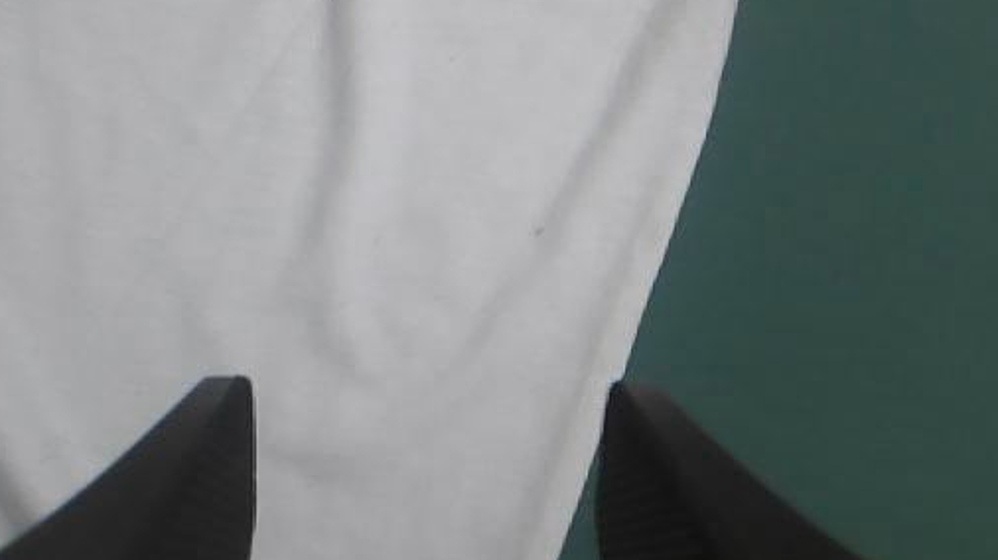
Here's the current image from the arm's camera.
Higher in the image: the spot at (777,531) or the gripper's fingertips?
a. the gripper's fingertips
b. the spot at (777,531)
a
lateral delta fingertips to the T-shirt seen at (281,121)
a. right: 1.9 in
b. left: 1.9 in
b
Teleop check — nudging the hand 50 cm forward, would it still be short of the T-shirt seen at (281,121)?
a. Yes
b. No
b
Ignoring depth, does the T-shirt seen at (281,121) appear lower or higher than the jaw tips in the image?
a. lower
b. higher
b
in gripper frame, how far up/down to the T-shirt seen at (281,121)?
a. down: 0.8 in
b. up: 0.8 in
a
